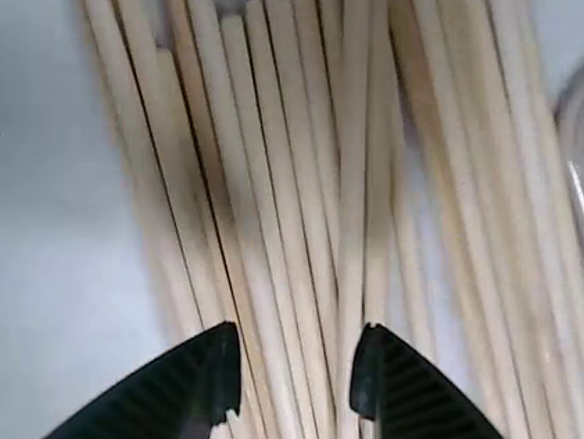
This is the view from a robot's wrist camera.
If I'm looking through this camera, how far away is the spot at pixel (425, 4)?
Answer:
roughly 14.9 centimeters
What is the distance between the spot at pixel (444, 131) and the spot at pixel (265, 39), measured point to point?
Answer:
roughly 4.9 centimeters
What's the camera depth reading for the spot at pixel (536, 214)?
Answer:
roughly 16.5 centimeters
